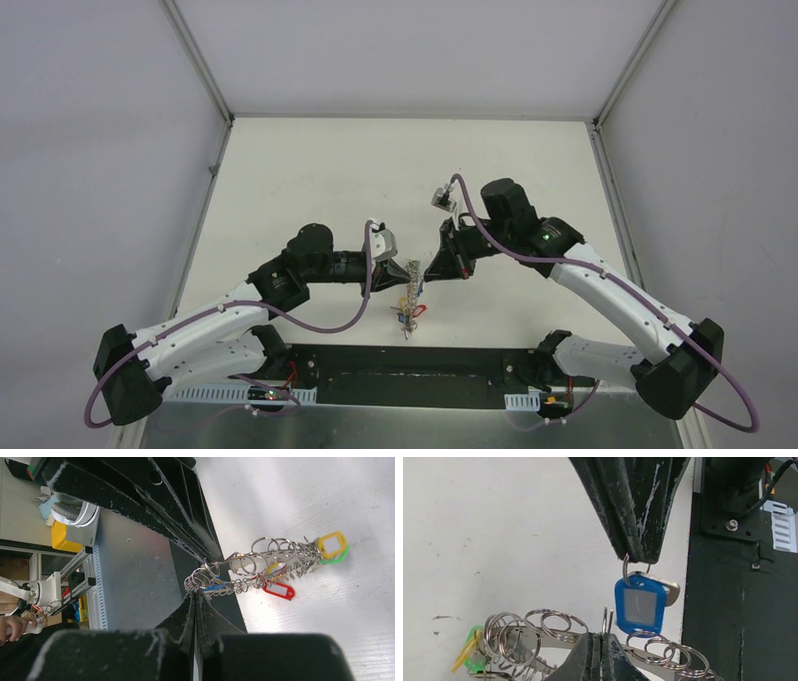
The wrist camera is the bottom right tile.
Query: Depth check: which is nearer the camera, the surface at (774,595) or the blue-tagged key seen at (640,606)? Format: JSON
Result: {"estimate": "blue-tagged key seen at (640,606)"}
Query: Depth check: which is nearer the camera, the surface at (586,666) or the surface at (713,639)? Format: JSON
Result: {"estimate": "surface at (586,666)"}
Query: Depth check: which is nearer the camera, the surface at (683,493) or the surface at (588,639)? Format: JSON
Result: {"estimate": "surface at (588,639)"}
